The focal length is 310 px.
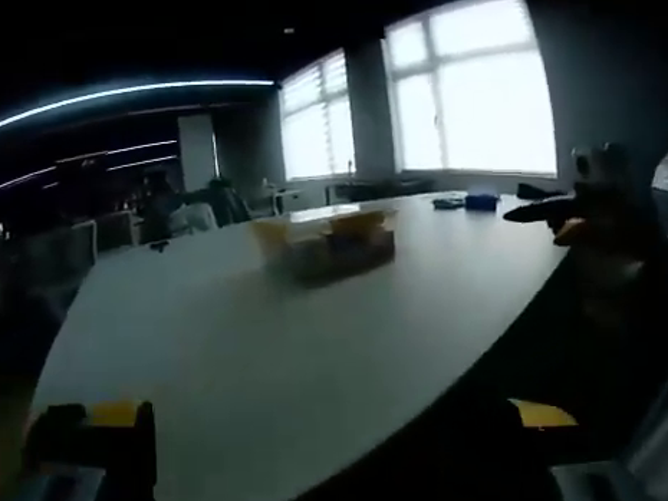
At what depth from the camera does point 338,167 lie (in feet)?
13.469

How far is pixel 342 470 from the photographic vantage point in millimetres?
142

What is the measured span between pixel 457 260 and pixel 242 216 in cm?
154.4

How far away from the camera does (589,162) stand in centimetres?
30.6

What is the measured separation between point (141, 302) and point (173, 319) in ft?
0.440

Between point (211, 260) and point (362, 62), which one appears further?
point (362, 62)

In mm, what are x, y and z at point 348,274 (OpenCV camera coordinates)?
(23, 39, 489)

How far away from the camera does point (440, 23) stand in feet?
7.982

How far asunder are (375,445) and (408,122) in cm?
346.0

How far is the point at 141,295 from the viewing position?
18.76 inches

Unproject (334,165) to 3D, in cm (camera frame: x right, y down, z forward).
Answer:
(-0.2, -118.3, 416.0)

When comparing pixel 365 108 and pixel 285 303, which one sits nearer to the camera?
pixel 285 303

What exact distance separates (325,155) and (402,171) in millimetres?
1361

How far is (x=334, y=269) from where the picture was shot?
1.700 ft

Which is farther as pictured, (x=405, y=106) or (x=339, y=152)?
(x=339, y=152)

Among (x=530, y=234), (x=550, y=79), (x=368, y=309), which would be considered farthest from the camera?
(x=550, y=79)

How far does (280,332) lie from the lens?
318 mm

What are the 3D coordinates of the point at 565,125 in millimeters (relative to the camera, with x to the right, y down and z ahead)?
(1910, -1069, 1839)

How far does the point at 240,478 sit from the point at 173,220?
1.618 meters

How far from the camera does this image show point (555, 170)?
2.036 m

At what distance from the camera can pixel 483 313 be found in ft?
1.007

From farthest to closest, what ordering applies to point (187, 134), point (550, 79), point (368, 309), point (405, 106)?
1. point (187, 134)
2. point (405, 106)
3. point (550, 79)
4. point (368, 309)

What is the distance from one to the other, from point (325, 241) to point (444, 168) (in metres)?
2.840
